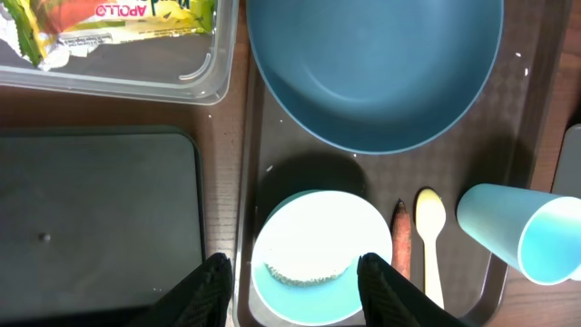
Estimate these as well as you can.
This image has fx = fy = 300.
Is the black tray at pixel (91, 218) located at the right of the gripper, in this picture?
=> no
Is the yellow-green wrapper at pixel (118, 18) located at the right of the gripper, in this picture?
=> no
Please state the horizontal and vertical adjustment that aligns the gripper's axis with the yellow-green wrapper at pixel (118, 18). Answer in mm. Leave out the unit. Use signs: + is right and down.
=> (-123, -74)
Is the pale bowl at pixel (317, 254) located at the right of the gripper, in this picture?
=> yes
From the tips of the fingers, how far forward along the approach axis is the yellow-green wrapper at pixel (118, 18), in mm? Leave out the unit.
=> 159
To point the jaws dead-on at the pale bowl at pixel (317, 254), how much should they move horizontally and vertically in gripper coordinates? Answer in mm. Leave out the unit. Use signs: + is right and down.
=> (24, 130)
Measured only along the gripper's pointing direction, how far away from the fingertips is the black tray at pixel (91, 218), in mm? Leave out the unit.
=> 129
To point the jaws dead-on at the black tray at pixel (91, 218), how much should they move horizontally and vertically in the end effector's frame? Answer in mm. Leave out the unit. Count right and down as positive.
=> (-169, 77)
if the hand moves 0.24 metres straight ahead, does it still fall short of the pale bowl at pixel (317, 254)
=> no
